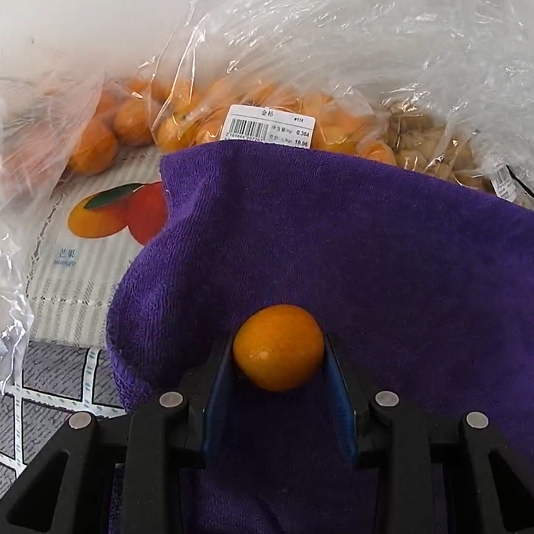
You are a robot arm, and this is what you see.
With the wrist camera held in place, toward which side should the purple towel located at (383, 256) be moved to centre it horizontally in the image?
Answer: left
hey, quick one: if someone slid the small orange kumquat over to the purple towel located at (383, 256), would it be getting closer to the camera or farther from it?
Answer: farther
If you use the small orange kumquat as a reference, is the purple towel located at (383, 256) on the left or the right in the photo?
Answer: right
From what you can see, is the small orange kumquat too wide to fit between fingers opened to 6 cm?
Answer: no
